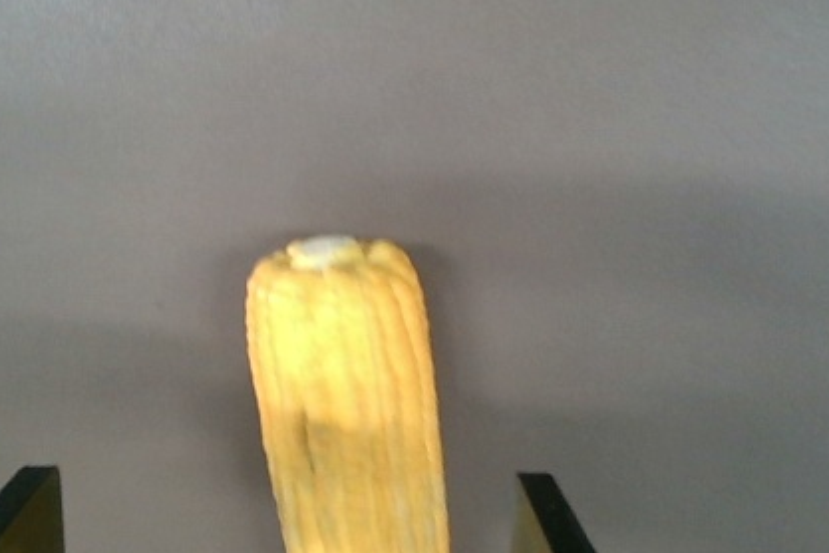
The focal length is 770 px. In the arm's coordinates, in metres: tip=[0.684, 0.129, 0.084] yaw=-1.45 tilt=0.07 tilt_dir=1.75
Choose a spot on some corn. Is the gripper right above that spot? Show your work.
Corn: at (336, 321)
Going straight down, the gripper lands at: (314, 416)
Gap right in the picture ~ 0.006 m
Gap up in the picture ~ 0.025 m
Picture right, in the arm's axes = (cos(yaw), sin(yaw)) = (cos(-1.45), sin(-1.45)) = (0.121, -0.993)
Picture up, in the arm's axes = (-sin(yaw), cos(yaw)) = (0.993, 0.121)
Move = gap right * picture right + gap up * picture up = 0.006 * (0.121, -0.993) + 0.025 * (0.993, 0.121) = (0.026, -0.003) m
Target = tip + move = (0.684, 0.129) + (0.026, -0.003) = (0.710, 0.126) m
Distance to move = sqrt(0.026**2 + (-0.003)**2) = 0.026 m
Lined up (within 0.02 m)? 0.026 >= 0.02, so no
